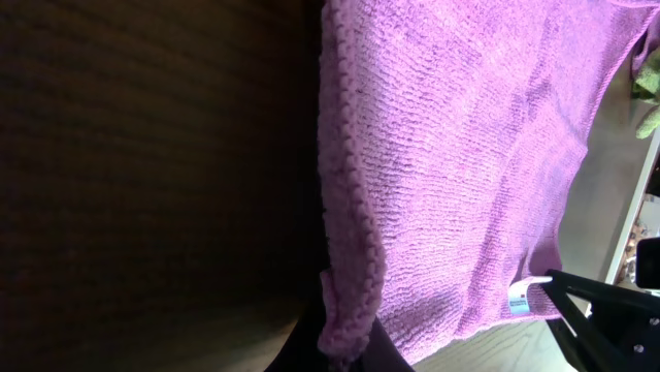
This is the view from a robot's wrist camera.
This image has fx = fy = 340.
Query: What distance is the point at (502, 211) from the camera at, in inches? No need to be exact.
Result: 7 in.
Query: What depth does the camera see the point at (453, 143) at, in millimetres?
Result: 128 mm.
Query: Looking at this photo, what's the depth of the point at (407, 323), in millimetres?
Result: 131 mm.
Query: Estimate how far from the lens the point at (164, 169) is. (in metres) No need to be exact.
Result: 0.06 m.
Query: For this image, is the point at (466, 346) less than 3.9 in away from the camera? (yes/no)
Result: No.
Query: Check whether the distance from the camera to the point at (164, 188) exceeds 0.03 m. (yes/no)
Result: Yes.
